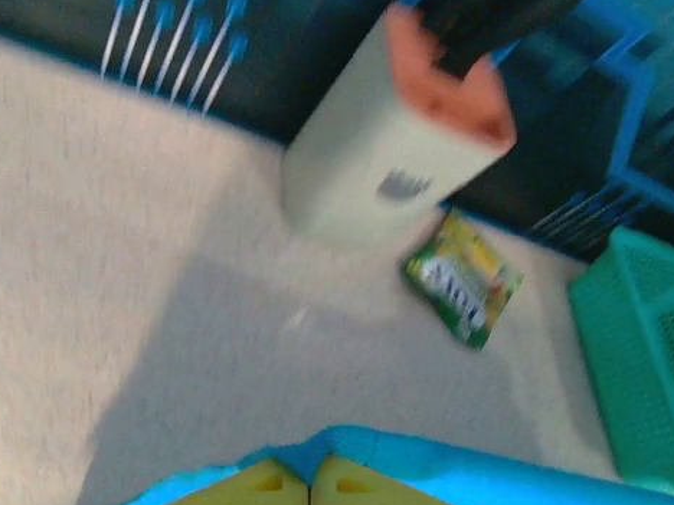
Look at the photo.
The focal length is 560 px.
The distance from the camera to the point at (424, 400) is 57.9 cm.
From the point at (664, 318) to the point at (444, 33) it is 64.7 cm.
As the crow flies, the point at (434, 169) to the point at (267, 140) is 21.5 cm.
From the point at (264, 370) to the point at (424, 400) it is 18.4 cm.
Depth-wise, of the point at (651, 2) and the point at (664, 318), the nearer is the point at (651, 2).
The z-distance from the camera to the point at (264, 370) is 49.2 cm.
